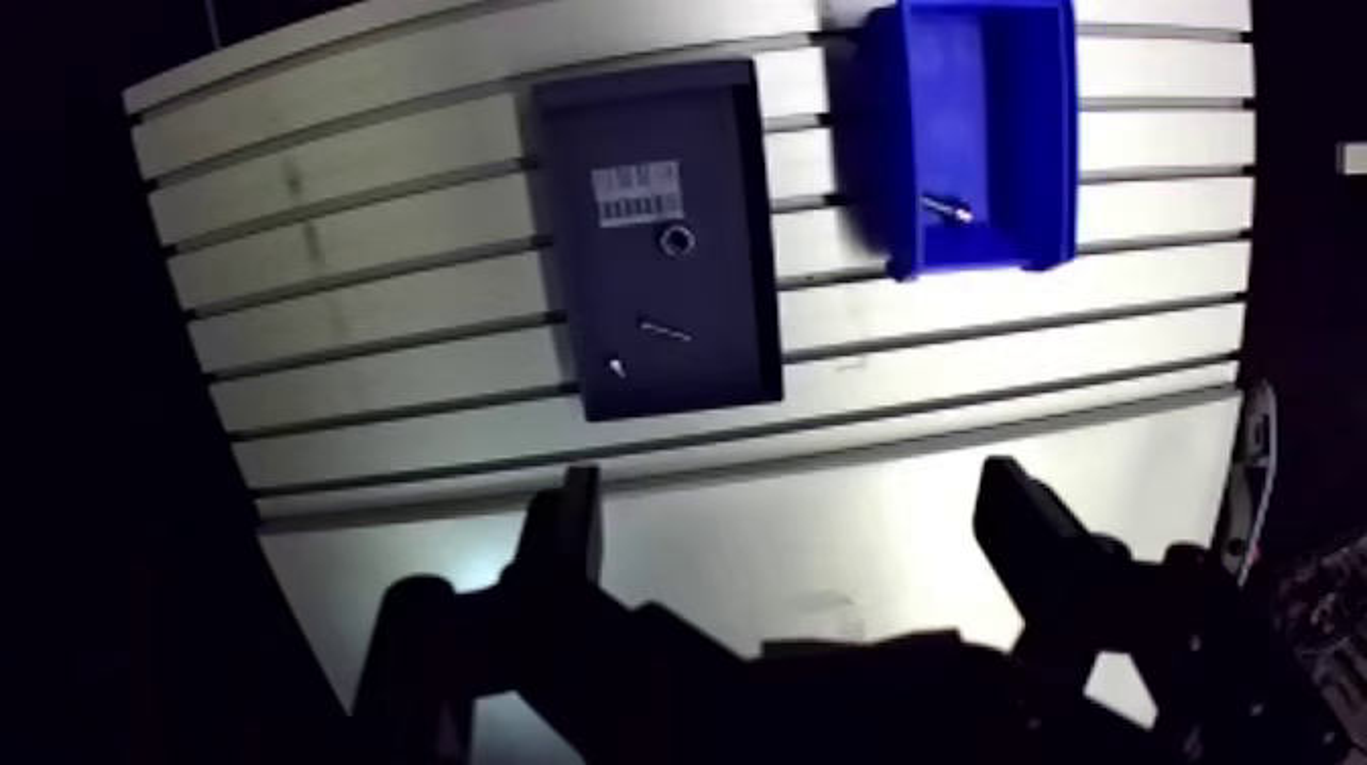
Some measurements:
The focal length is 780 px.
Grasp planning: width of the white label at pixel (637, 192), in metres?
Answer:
0.037
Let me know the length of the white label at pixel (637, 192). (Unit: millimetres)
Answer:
52
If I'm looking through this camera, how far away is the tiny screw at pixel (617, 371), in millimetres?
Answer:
496
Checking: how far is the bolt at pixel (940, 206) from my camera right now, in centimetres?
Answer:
45.2
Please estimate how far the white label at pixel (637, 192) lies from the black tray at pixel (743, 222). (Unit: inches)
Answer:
2.6
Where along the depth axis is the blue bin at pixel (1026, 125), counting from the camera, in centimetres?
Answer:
41.0
